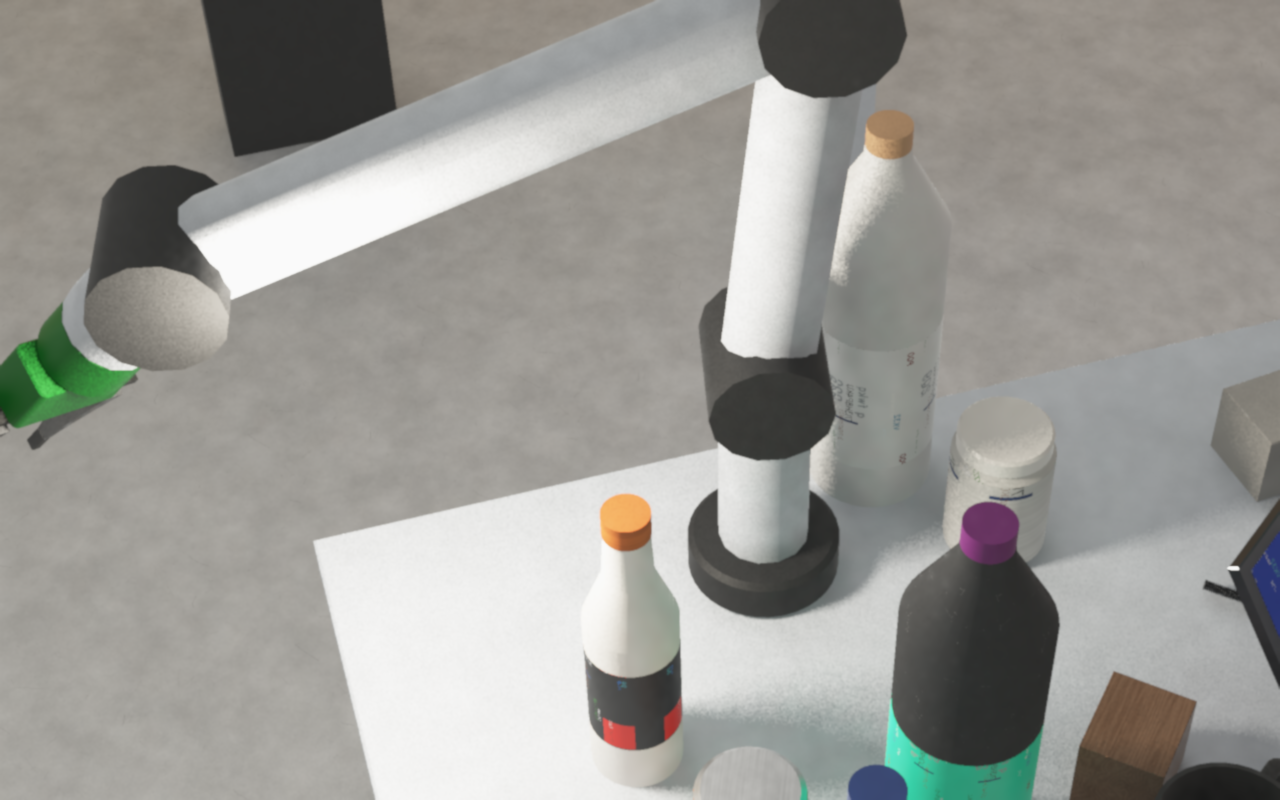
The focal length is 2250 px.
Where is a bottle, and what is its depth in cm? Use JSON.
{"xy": [972, 668], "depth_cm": 119.9}
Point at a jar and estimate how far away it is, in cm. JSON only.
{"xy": [1002, 467], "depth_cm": 148.0}
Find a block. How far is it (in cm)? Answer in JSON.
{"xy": [1132, 742], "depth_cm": 137.8}
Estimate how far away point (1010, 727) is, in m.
1.235
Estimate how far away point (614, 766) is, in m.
1.428
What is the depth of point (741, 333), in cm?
138.0
